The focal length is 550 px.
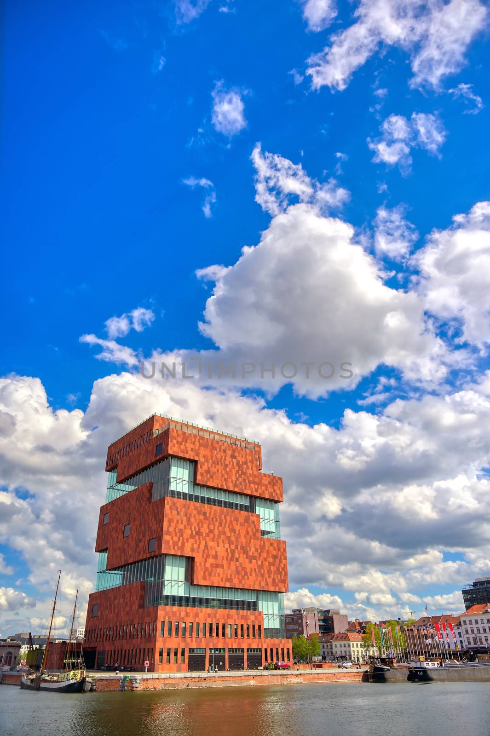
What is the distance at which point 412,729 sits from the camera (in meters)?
44.2

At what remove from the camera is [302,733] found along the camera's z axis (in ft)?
139

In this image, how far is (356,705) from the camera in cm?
6388

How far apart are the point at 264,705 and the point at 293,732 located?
848 inches

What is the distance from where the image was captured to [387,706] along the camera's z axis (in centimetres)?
6281

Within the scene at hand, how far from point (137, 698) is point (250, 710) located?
2043 centimetres

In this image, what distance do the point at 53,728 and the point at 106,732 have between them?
264 inches

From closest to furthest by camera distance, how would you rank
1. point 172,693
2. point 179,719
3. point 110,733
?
point 110,733, point 179,719, point 172,693

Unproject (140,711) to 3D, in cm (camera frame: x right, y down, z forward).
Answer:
(-1049, 3438, 5456)

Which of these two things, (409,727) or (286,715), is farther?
(286,715)

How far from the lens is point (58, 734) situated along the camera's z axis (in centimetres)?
4194

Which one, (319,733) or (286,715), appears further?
(286,715)

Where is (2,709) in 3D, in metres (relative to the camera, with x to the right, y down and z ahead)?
(-27.59, 38.87, 62.09)

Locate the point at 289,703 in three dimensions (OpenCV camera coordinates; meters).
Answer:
(5.24, 39.78, 64.69)

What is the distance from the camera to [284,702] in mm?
65500

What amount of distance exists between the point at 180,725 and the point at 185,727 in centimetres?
138

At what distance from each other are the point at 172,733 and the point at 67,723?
1295cm

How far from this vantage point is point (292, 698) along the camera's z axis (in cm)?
7200

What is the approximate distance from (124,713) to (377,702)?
32.3 meters

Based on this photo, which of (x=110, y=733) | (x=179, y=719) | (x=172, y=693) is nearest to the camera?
(x=110, y=733)

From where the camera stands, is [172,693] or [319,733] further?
[172,693]

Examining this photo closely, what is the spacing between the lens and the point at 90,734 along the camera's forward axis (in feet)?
135

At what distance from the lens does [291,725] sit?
46344 mm
